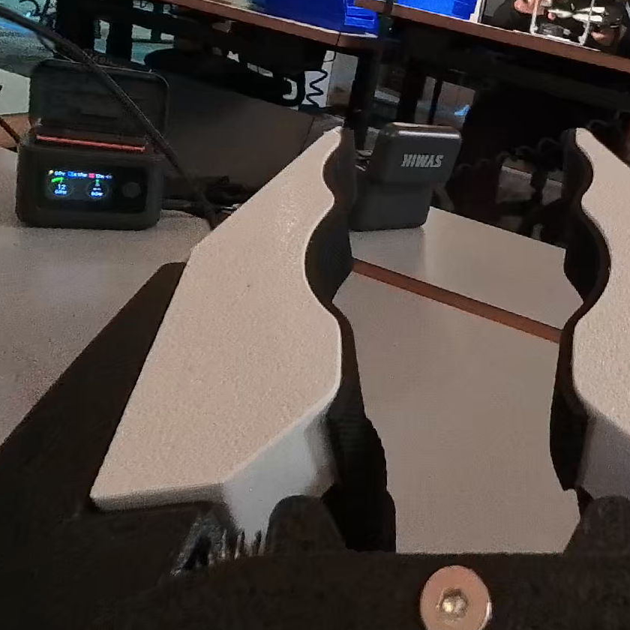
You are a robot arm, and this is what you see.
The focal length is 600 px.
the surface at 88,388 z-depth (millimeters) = 86
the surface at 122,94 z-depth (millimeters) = 387
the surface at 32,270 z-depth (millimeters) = 357
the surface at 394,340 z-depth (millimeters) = 337
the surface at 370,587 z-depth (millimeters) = 58
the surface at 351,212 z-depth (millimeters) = 453
